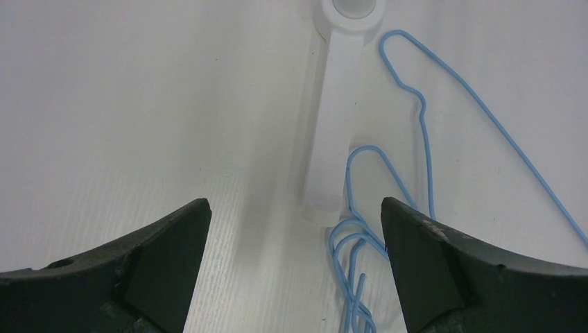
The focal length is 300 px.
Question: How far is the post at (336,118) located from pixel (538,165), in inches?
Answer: Somewhere around 7.5 in.

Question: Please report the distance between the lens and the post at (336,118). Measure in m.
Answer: I'd estimate 0.242 m.

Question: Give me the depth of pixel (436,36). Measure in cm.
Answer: That's 28.1 cm.

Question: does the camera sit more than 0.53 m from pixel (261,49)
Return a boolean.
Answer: false

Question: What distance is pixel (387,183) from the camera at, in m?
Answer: About 0.255 m.

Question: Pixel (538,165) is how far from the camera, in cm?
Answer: About 26.7 cm from the camera.

